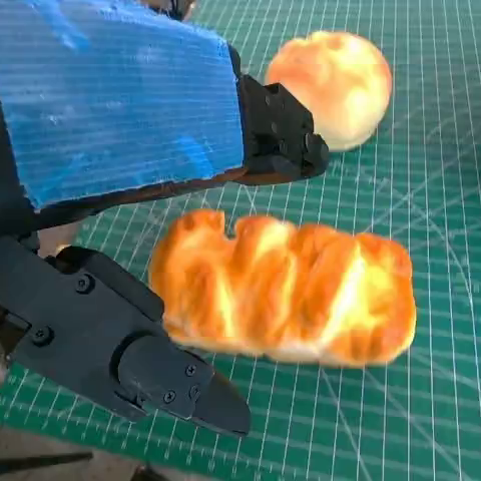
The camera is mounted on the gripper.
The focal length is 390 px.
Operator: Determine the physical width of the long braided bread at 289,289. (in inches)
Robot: 2.3 inches
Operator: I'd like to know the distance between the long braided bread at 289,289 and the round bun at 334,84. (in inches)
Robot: 5.0 inches
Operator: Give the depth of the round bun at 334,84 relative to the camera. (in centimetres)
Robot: 21.6 centimetres
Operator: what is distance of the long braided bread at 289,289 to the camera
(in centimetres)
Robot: 15.3 centimetres
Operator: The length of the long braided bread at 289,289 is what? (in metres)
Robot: 0.107 metres
